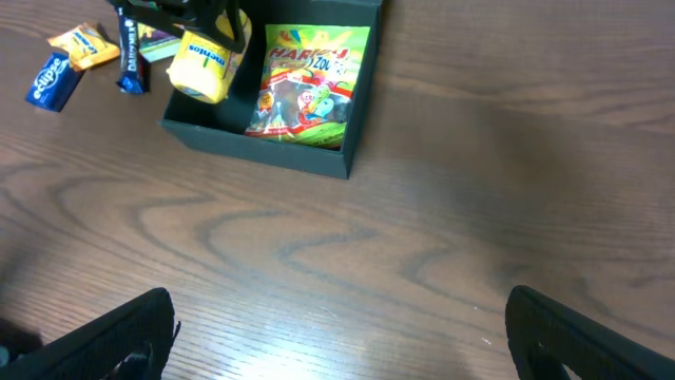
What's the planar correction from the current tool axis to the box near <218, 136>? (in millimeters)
Go 122 millimeters to the left and 28 millimeters down.
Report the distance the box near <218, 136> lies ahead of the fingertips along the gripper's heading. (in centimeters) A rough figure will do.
27 centimeters in the pointing direction.
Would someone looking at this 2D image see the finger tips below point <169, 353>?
No.
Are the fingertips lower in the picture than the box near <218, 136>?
Yes.
